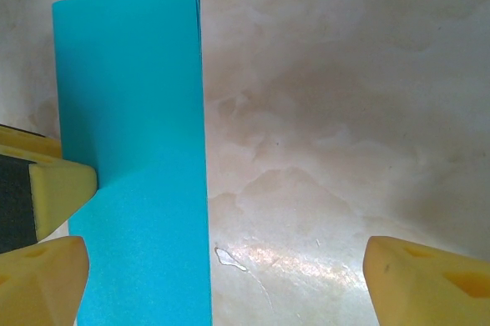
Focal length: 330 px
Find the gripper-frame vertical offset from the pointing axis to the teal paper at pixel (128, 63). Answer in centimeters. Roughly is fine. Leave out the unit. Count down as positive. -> -3
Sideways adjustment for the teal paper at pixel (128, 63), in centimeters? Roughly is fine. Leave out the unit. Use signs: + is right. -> -5
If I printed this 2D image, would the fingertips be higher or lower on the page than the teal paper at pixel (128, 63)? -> lower
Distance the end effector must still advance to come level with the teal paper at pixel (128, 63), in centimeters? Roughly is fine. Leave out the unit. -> 10
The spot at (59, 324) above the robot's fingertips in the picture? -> no
